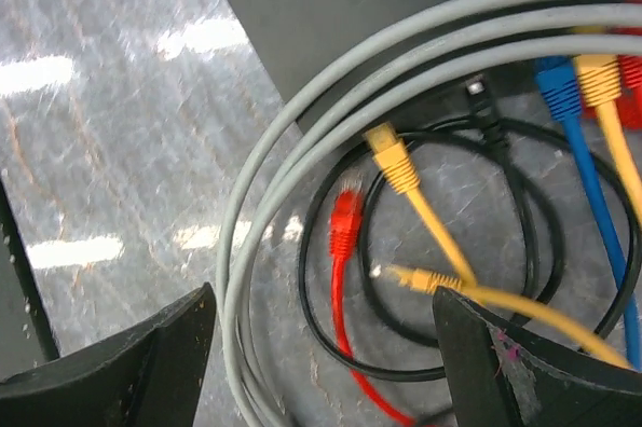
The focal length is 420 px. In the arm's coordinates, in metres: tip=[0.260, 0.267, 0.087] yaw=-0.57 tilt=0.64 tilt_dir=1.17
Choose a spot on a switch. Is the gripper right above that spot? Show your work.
Switch: at (342, 24)
Spot straight below the gripper: (340, 253)
Gap right in the picture ≈ 0.002 m
Gap up in the picture ≈ 0.101 m
Picture right, in the arm's axes = (cos(yaw), sin(yaw)) = (cos(-0.57), sin(-0.57)) = (0.842, -0.540)
Picture up, in the arm's axes = (-sin(yaw), cos(yaw)) = (0.540, 0.842)
Move = gap right × picture right + gap up × picture up = 0.002 × (0.842, -0.540) + 0.101 × (0.540, 0.842) = (0.056, 0.084) m
Target = tip + move = (0.260, 0.267) + (0.056, 0.084) = (0.316, 0.351) m
Length of the move = √(0.056² + 0.084²) = 0.101 m
Lined up (within 0.02 m)? 0.101 ≥ 0.02, so no
